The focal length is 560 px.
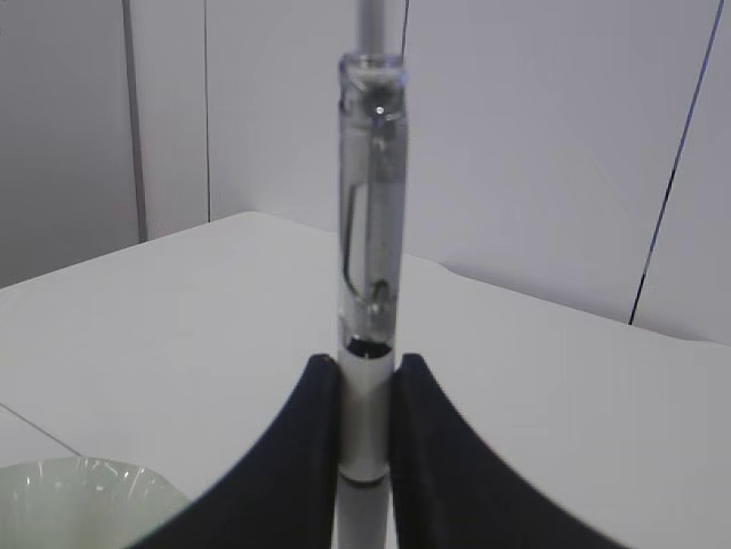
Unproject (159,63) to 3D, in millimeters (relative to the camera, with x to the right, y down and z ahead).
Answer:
(-409, -372, 1109)

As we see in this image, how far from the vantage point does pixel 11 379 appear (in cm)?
55.1

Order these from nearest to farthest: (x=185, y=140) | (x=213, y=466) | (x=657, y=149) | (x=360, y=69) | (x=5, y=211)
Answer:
(x=360, y=69), (x=213, y=466), (x=657, y=149), (x=5, y=211), (x=185, y=140)

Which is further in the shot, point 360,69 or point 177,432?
point 177,432

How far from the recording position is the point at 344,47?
35.21 inches

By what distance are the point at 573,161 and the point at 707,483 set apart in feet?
1.395

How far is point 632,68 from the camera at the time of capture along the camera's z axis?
699mm

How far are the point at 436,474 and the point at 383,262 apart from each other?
1.37 inches

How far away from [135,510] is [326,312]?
0.381 metres

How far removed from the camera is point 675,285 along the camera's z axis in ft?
2.428

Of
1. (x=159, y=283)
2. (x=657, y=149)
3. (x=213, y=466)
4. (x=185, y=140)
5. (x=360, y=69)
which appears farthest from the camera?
(x=185, y=140)

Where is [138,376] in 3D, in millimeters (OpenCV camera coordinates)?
(-231, 125, 569)

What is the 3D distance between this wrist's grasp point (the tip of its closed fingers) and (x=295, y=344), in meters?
0.540

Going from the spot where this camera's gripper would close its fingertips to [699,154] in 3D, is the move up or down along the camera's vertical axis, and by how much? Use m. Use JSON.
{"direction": "up", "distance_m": 0.144}

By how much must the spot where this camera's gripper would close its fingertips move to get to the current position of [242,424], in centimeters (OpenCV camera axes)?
(-11.2, 13.1, 39.1)

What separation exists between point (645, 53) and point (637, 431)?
1.462ft

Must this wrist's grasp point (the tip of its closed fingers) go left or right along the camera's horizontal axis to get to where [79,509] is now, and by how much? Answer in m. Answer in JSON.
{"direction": "left", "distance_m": 0.189}

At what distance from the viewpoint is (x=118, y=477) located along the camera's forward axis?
0.382 meters

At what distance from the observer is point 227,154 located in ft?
3.590

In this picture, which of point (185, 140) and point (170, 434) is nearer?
point (170, 434)

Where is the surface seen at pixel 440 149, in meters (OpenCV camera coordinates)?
(0.112, -0.158, 0.858)

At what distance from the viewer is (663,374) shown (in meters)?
0.649

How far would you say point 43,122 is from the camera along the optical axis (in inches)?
40.47

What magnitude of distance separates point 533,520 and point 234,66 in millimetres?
1051

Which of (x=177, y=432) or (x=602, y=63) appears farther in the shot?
(x=602, y=63)

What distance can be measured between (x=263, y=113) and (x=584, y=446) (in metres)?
0.762

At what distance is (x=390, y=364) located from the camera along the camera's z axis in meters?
0.105
